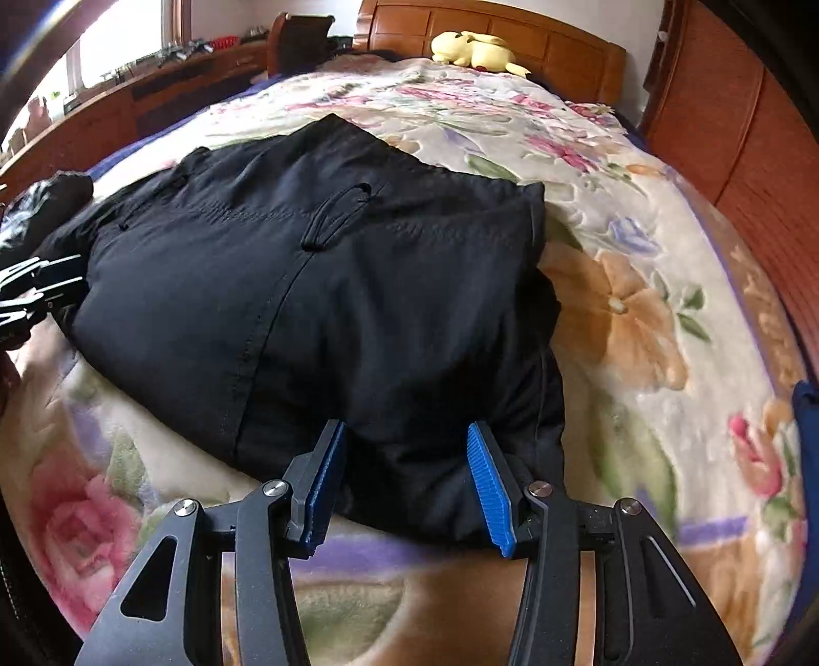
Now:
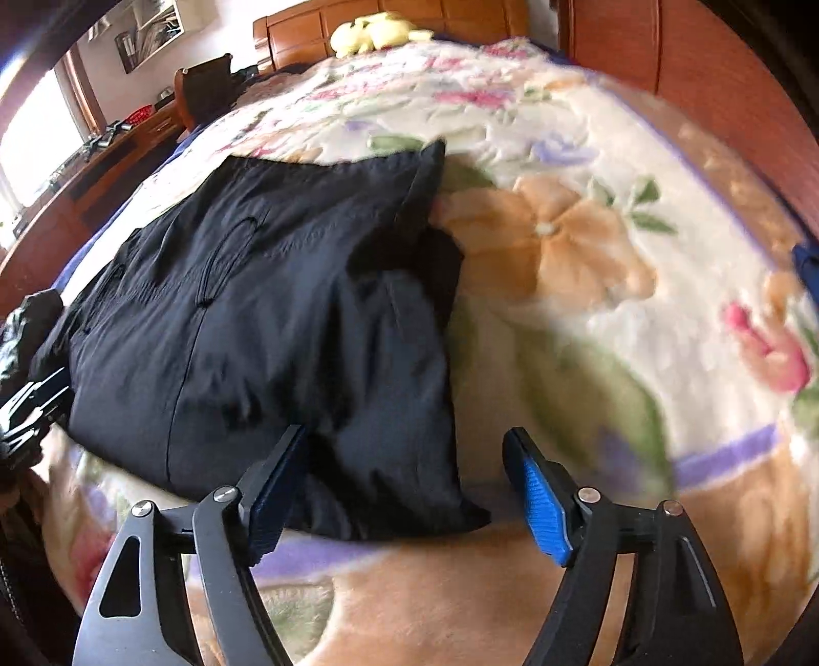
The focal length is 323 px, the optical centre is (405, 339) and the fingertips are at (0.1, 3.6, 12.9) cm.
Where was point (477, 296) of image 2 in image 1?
[563, 347]
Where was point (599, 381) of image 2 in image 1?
[640, 448]
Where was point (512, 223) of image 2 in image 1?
[593, 289]
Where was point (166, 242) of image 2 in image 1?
[250, 171]
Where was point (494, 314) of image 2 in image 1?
[576, 368]
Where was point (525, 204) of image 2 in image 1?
[604, 275]
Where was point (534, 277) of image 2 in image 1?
[605, 345]
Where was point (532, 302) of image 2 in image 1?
[602, 367]
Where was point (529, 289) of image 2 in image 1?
[600, 355]
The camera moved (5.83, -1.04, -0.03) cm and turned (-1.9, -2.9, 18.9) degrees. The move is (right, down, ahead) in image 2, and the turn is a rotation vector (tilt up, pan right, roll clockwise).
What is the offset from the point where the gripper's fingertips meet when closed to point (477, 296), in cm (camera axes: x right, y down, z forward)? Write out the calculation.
In image 1: (563, 347)
Lens distortion: too large to triangulate
Estimated depth ≈ 17.6 cm
Right of the camera = (x − centre x) × depth / focal length = (477 − 405) × 17.6 / 323 = 3.9 cm
Down from the camera = (y − centre y) × depth / focal length = (296 − 339) × 17.6 / 323 = -2.3 cm
From the fingertips = (right, down, depth) − fingertips = (3.9, -2.3, 17.6) − (0.1, 3.6, 12.9) = (3.8, -5.9, 4.7) cm
Between the fingers? no
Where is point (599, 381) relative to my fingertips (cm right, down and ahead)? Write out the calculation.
In image 1: (640, 448)
Lens distortion: too large to triangulate
Estimated depth ≈ 13.7 cm
Right of the camera ≈ 9.5 cm
Down from the camera ≈ 2.1 cm
From the fingertips = (right, down, depth) − fingertips = (9.5, 2.1, 13.7) − (0.1, 3.6, 12.9) = (9.4, -1.5, 0.8) cm
Between the fingers? no
